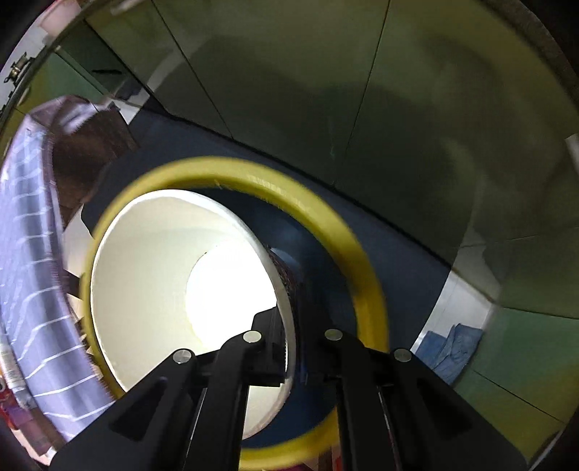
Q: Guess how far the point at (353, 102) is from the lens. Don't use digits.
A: ten inches
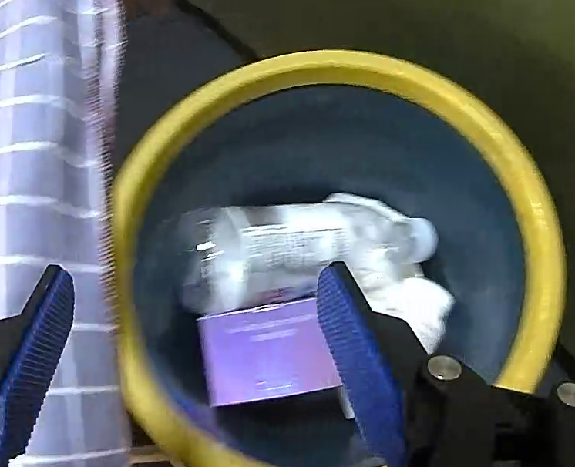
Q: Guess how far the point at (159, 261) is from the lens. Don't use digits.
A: ten inches
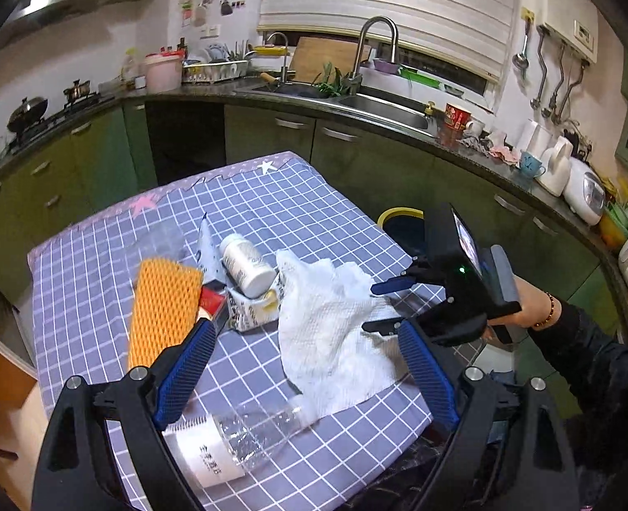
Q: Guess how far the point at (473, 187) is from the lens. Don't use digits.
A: twenty-seven inches
